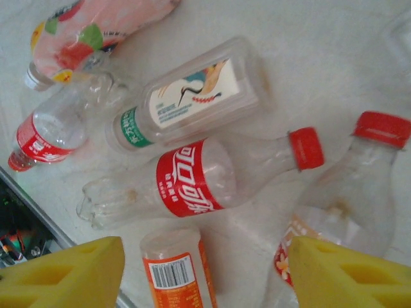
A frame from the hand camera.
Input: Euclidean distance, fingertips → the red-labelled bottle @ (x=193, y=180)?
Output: 0.100 meters
